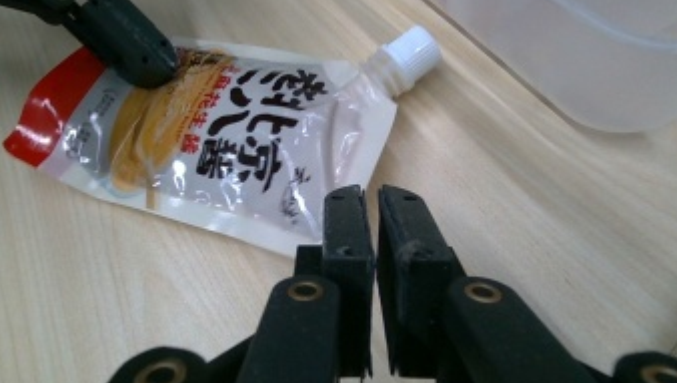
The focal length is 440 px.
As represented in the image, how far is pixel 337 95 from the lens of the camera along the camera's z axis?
0.17 m

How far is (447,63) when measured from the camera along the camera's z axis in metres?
0.18

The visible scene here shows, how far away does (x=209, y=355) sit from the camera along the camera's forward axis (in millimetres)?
143

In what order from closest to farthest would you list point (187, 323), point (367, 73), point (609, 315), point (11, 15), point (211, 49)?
point (609, 315), point (187, 323), point (367, 73), point (211, 49), point (11, 15)

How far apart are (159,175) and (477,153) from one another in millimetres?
122

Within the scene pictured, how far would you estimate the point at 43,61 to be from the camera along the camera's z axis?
0.780 ft

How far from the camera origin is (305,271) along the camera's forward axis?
80 mm

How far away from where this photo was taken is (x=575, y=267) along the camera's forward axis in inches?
5.30

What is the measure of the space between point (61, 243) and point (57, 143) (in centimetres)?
4.2

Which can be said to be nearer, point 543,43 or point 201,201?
point 543,43

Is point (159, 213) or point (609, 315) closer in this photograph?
point (609, 315)

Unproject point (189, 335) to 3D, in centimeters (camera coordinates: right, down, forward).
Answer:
(-5.1, 4.9, 14.7)

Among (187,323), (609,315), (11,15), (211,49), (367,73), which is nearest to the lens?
(609,315)

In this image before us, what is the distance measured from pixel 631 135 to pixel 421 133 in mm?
70

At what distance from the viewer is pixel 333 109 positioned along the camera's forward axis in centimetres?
16.5

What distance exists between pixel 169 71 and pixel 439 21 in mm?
119

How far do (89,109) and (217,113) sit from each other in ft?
0.20

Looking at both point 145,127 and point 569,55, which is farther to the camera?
point 145,127

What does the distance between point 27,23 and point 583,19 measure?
0.978 feet

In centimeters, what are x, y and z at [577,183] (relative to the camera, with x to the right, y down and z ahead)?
(7.9, -0.3, 14.6)

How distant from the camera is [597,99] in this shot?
136 mm

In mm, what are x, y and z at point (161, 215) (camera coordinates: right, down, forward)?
(-69, 9, 168)

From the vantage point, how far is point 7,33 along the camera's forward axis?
25.7 cm
